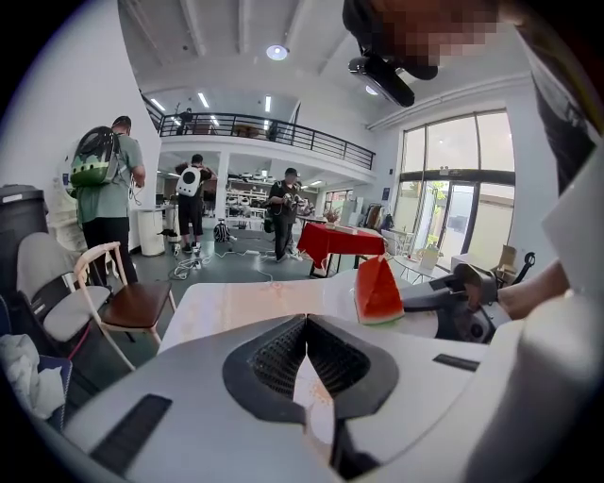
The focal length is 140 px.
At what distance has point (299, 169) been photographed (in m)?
4.481

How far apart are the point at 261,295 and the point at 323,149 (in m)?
4.886

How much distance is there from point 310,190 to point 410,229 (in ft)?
15.451

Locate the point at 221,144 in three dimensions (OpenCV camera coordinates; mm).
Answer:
(-2179, -2657, 3090)

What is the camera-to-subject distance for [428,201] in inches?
126.71

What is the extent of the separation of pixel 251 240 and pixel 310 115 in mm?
4338

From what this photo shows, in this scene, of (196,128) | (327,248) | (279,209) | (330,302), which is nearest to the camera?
(330,302)

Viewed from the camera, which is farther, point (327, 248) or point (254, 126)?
point (254, 126)

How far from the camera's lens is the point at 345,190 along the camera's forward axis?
6.218 metres

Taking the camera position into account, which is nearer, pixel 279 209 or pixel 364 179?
pixel 279 209

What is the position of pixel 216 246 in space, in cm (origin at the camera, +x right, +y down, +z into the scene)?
(-160.0, 5.0, 243.6)

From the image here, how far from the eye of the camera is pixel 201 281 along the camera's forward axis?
1.361 m

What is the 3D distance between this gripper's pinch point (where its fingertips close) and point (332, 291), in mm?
407

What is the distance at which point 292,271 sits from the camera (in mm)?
1990

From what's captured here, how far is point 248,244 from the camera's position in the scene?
111.04 inches

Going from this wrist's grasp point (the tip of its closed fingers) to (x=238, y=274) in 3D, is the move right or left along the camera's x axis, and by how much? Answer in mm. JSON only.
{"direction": "left", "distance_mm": 802}

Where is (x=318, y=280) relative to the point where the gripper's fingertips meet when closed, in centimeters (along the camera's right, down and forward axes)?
(5.2, 9.0, 43.9)

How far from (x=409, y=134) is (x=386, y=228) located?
3280 mm

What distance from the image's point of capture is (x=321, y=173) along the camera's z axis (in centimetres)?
460.3

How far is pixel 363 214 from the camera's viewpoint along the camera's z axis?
193.89 inches

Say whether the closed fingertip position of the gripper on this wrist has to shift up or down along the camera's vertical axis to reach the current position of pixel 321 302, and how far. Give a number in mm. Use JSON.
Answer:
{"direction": "down", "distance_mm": 128}

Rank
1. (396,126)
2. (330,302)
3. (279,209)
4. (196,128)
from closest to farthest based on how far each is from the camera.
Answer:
(330,302)
(279,209)
(196,128)
(396,126)

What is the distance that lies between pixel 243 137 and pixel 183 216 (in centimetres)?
318.9

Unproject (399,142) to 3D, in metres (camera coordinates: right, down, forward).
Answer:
(3.067, -3.218, 3.498)

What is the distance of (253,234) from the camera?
12.276 feet

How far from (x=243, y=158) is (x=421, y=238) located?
5.742 metres

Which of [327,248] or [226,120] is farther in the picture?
[226,120]
